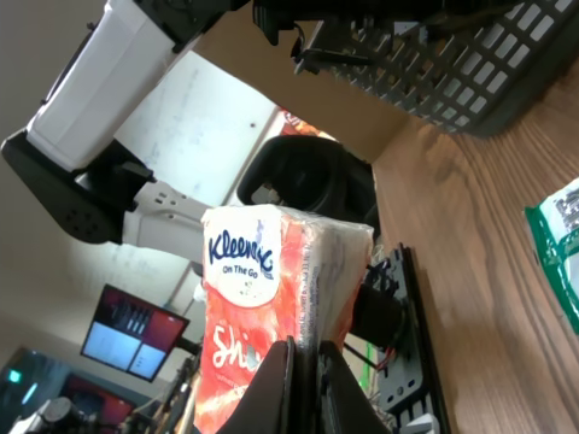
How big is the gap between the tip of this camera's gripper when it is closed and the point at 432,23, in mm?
259

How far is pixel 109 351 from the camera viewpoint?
1685mm

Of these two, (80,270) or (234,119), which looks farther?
(80,270)

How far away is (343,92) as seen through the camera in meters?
0.844

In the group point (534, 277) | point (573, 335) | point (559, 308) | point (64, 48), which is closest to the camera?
point (573, 335)

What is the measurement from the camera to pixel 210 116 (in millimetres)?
2705

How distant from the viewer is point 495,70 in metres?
0.469

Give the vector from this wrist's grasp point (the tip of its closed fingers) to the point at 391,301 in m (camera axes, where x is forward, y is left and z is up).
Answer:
(0.370, -0.119, -0.068)

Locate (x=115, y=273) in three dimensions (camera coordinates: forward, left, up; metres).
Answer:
(3.420, 1.494, -0.483)

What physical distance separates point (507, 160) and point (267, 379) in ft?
1.621

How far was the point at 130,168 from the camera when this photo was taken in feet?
1.392

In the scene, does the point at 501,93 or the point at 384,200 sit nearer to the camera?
the point at 501,93

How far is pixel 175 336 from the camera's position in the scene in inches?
62.72

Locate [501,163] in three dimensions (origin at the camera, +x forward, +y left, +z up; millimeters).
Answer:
(479, -267, 68)

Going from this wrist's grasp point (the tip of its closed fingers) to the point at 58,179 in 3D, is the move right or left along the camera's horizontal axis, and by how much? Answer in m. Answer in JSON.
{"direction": "left", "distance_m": 0.218}

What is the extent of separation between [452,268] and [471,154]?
187mm

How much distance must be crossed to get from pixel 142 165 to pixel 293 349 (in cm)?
40.0

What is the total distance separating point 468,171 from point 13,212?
3.574m

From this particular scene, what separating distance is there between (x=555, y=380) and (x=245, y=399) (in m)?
0.320

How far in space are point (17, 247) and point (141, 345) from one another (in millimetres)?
2392

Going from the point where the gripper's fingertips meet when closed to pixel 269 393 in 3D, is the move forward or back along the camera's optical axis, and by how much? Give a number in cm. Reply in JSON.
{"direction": "back", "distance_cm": 2.8}

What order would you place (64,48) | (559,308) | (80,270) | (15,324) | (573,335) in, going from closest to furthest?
(573,335) < (559,308) < (64,48) < (80,270) < (15,324)

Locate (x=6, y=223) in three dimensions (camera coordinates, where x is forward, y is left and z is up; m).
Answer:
(3.224, 2.274, -0.054)

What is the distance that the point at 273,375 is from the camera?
0.243ft

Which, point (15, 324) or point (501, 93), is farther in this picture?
point (15, 324)

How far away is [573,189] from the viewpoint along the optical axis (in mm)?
333

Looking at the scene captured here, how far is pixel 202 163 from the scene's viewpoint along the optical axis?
2856 mm
